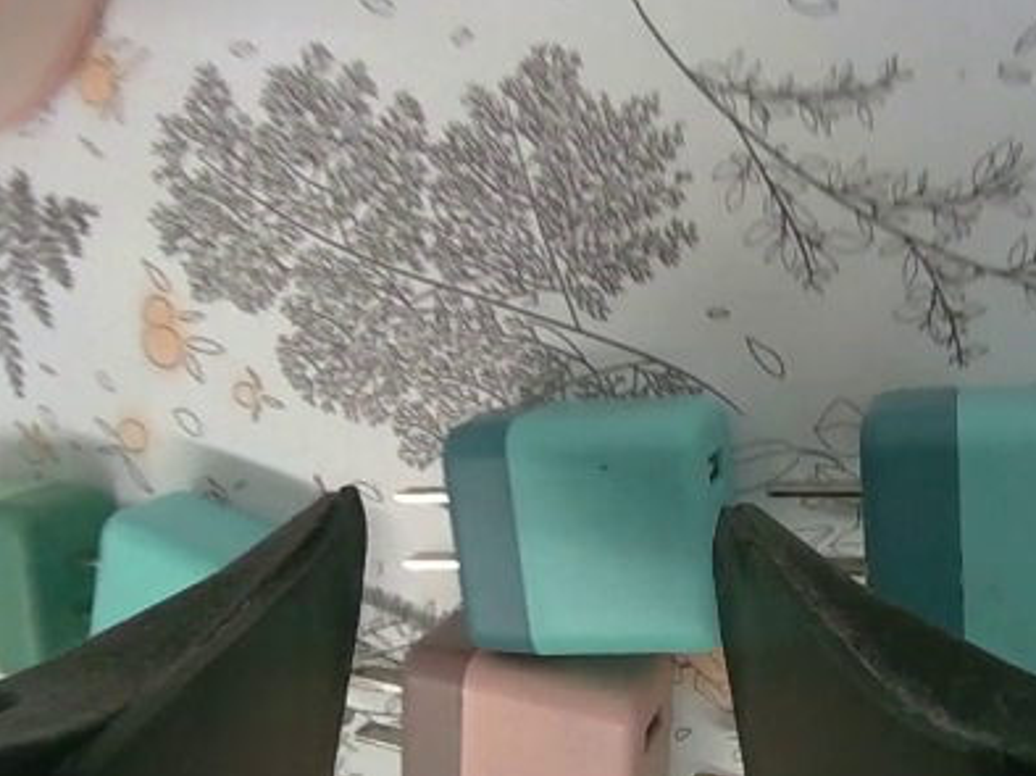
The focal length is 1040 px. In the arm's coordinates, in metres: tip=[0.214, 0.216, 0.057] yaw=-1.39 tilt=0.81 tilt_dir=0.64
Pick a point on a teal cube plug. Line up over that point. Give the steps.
Teal cube plug: pixel (608, 514)
Where the gripper would land: (590, 491)
Error right in the image ≈ 0.003 m
Error up in the image ≈ -0.004 m
Image right, in the arm's axes = (cos(yaw), sin(yaw)) = (cos(-1.39), sin(-1.39)) = (0.180, -0.984)
Image up, in the arm's axes = (-sin(yaw), cos(yaw)) = (0.984, 0.180)
Move = error right × image right + error up × image up = 0.003 × (0.180, -0.984) + (-0.004) × (0.984, 0.180) = (-0.003, -0.004) m
Goal = tip + move = (0.214, 0.216) + (-0.003, -0.004) = (0.211, 0.212) m
Length of the move = √((-0.003)² + (-0.004)²) = 0.005 m
Lined up already (within 0.02 m)? 0.005 < 0.02, so yes
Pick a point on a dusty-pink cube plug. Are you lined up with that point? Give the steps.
Dusty-pink cube plug: pixel (537, 758)
Where the gripper would land: (590, 491)
Error right in the image ≈ -0.009 m
Error up in the image ≈ -0.049 m
Image right, in the arm's axes = (cos(yaw), sin(yaw)) = (cos(-1.39), sin(-1.39)) = (0.180, -0.984)
Image up, in the arm's axes = (-sin(yaw), cos(yaw)) = (0.984, 0.180)
Move = error right × image right + error up × image up = -0.009 × (0.180, -0.984) + (-0.049) × (0.984, 0.180) = (-0.050, 0.000) m
Goal = tip + move = (0.214, 0.216) + (-0.050, 0.000) = (0.164, 0.216) m
Length of the move = √((-0.050)² + 0.000²) = 0.050 m
Lined up (within 0.02 m)? 0.050 ≥ 0.02, so no
